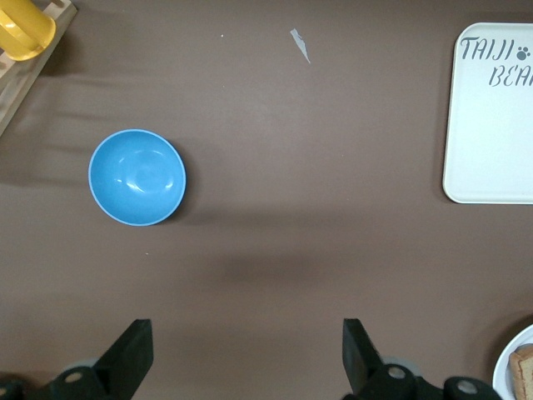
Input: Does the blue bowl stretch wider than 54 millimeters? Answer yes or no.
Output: Yes.
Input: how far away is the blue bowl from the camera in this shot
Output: 486 millimeters.
